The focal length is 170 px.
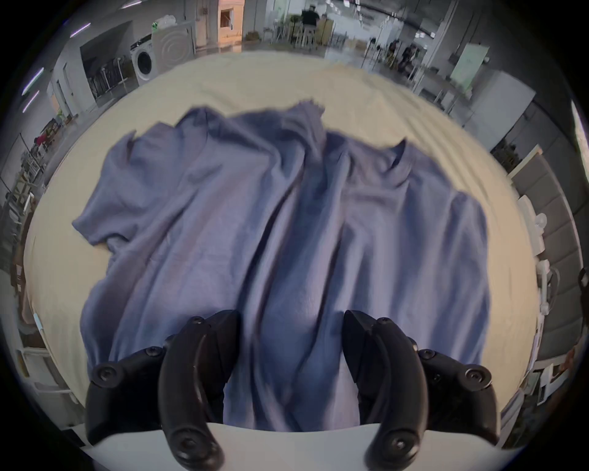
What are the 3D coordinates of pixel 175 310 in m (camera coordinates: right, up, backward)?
(-0.095, -0.059, -0.109)

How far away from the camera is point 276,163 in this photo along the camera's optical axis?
16.8cm

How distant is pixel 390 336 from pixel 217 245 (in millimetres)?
138

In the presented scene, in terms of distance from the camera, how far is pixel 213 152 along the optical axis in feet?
0.53

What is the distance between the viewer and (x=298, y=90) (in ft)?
0.79

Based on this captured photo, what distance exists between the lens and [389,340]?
0.07 meters

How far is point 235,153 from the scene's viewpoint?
0.543 feet

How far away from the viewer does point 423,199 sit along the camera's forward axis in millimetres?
187

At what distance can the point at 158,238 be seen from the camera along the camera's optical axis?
0.12 m

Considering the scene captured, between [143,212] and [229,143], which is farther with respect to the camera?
[229,143]

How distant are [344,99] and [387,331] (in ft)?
1.15

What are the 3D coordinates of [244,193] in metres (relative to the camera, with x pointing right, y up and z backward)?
(-0.046, 0.039, -0.153)

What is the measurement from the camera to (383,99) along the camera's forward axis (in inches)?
11.73

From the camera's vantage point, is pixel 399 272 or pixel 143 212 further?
pixel 399 272

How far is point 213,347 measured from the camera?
76 millimetres

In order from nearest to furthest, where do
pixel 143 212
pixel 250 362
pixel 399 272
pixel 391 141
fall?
pixel 250 362 < pixel 143 212 < pixel 399 272 < pixel 391 141

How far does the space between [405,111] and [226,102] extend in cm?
39.9

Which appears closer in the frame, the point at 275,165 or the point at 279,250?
the point at 279,250

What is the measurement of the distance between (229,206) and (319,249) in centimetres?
8.7

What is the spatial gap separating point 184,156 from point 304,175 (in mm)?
136

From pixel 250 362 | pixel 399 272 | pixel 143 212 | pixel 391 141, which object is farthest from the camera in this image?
pixel 391 141

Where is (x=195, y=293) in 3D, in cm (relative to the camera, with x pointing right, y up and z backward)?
(-7.8, -4.5, -11.9)

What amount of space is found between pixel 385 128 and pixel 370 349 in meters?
0.29
